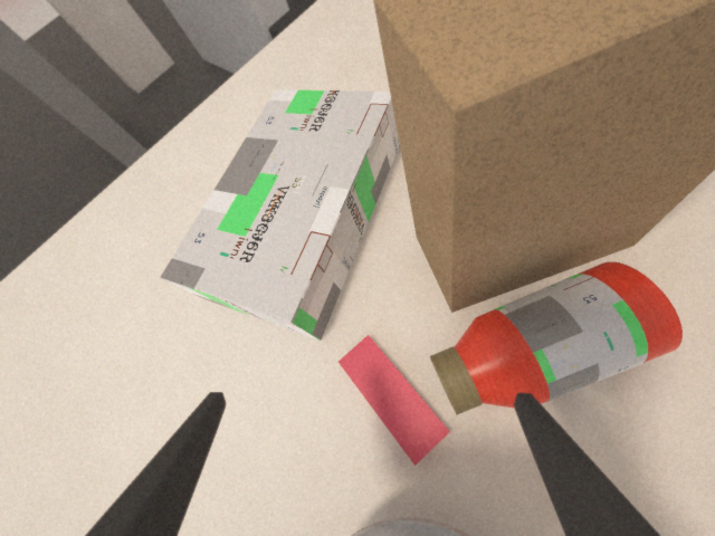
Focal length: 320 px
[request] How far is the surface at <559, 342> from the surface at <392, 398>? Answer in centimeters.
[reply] 9.1 cm
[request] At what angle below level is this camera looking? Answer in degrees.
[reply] 61 degrees
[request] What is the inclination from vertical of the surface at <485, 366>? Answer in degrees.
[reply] 61 degrees
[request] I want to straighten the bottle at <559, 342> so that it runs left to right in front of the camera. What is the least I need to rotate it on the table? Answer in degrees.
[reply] 20 degrees
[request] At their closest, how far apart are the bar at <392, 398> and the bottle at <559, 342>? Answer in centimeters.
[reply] 1.2 cm
